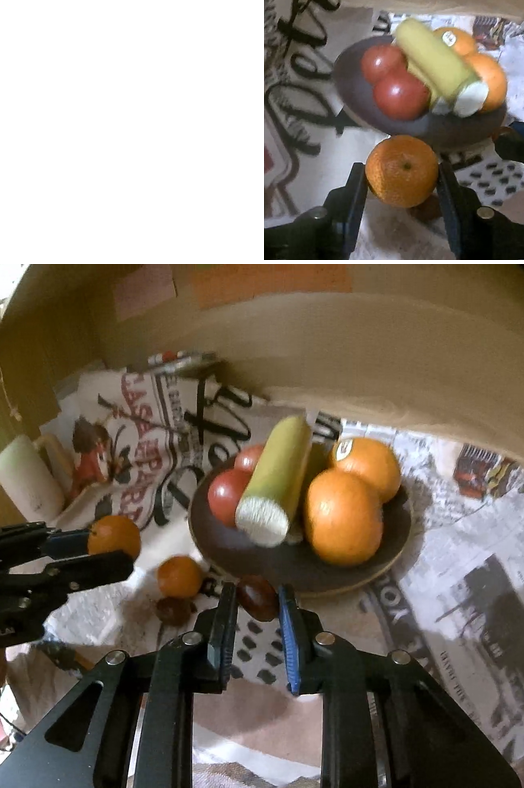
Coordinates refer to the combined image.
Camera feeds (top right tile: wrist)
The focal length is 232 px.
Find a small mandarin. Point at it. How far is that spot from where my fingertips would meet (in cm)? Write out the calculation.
Where the fingertips would meet: pixel (401, 171), depth ≈ 13.1 cm
Small mandarin: pixel (401, 171), depth ≈ 10.2 cm
Forward = object depth - fingertip depth = 10.2 - 13.1 = -2.9 cm
Right of the fingertips ≈ 0.0 cm
Down from the fingertips ≈ -0.8 cm
Straight-line distance = √(forward² + right² + down²) = √((-2.9)² + 0.0² + (-0.8)²) = 3.0 cm
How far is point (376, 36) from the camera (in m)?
0.29
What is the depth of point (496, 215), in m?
0.07
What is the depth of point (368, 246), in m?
0.14
